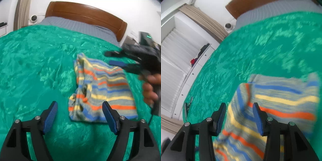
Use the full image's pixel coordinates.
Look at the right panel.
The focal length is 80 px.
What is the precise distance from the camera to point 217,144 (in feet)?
0.467

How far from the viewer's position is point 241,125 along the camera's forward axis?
0.495 ft

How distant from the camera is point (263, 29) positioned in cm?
39.7

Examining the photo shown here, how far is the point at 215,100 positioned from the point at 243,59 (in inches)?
8.09

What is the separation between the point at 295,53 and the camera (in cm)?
17.1

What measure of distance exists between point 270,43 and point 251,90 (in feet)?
0.706

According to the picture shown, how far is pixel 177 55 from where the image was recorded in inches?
65.98

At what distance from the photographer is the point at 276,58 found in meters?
0.209

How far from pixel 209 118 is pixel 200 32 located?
2346 millimetres

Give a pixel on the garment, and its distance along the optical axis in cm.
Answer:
[281,102], 13.4 cm

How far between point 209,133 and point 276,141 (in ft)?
0.201

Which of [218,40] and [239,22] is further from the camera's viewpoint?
[218,40]

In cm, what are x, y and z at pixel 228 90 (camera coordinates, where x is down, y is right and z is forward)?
(3.8, -4.7, 26.7)

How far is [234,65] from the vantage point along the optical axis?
0.345 metres

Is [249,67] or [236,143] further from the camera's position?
[249,67]

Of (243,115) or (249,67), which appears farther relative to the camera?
(249,67)

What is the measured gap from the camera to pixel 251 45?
35.2 cm

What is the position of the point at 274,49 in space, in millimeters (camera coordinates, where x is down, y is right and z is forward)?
(-110, 117, 237)
